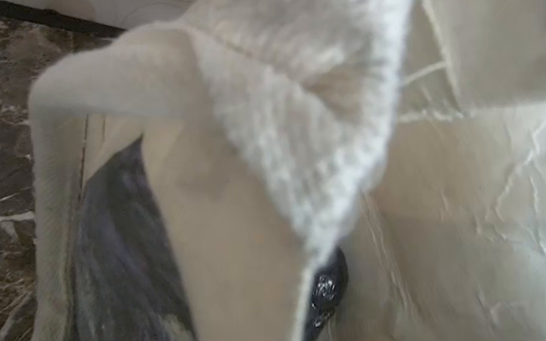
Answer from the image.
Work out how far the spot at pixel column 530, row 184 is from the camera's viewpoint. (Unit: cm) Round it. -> 18 cm
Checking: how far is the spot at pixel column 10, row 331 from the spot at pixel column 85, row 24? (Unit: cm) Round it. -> 30 cm
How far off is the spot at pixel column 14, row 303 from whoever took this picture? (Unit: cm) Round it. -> 32 cm
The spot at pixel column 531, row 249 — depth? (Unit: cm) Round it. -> 18 cm
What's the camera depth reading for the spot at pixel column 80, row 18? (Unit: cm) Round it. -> 46 cm
